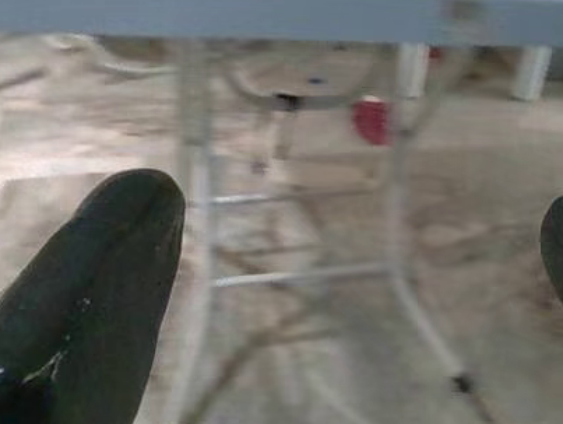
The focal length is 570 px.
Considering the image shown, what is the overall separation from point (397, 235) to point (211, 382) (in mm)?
386

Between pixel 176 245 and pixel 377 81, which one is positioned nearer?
pixel 176 245

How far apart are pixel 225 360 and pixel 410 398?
31.0 cm

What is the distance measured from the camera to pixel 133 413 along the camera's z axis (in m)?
0.09

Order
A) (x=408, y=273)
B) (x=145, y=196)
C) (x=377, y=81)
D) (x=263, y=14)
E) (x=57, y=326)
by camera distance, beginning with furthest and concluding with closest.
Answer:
(x=408, y=273)
(x=377, y=81)
(x=263, y=14)
(x=145, y=196)
(x=57, y=326)

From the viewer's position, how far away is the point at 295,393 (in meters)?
0.94

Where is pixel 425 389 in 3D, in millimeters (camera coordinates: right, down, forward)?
(240, 294, 949)

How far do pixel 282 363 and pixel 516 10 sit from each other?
729 millimetres

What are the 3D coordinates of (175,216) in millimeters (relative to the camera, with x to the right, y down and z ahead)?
(-18, 1, 99)

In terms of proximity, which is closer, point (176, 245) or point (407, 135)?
point (176, 245)

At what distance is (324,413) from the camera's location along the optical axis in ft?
3.00

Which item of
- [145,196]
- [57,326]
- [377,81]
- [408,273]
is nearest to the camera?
[57,326]

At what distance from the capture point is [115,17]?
1.176 ft

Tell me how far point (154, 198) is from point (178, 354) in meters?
0.93

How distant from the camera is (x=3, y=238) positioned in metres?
1.17

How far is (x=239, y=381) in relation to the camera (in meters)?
0.95

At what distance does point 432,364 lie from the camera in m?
0.98

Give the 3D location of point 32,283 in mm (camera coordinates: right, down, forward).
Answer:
(-28, 8, 67)

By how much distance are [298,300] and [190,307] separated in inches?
7.71

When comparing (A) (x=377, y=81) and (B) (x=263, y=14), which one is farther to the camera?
(A) (x=377, y=81)

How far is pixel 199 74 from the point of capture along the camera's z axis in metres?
0.78

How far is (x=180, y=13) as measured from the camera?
35.9 cm

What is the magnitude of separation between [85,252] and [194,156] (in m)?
0.81
